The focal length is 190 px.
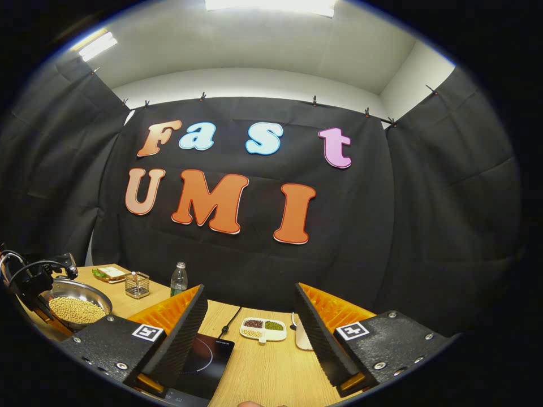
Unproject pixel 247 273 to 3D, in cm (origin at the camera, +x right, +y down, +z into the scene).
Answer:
(-10.3, 36.5, 77.3)

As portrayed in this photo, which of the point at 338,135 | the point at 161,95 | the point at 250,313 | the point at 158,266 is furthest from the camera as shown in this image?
the point at 161,95

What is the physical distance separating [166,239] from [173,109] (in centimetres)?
101.9

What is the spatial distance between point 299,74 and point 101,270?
337.7cm

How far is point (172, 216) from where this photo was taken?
0.826 metres

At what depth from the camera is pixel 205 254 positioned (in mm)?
796

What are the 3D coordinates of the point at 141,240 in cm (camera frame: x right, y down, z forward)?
(-72.6, 23.6, 81.4)

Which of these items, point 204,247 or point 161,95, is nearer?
point 204,247

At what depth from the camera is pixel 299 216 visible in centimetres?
81.5

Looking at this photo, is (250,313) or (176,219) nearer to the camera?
(250,313)

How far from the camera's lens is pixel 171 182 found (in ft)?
2.814

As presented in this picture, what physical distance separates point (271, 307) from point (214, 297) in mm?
284

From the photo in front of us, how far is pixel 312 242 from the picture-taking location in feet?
2.601

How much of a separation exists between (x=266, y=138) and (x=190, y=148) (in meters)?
0.420

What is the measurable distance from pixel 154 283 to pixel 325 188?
0.995m

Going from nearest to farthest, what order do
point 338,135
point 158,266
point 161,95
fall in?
point 158,266 → point 338,135 → point 161,95

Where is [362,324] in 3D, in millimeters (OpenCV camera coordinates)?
(51, 70, 66)

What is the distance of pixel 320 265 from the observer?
76.9 centimetres

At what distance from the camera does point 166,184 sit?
85.6 cm

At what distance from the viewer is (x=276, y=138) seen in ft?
2.978

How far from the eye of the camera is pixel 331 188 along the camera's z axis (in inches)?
33.24

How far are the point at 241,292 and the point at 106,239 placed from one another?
36.82 inches

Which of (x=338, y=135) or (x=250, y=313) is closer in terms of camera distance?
(x=250, y=313)
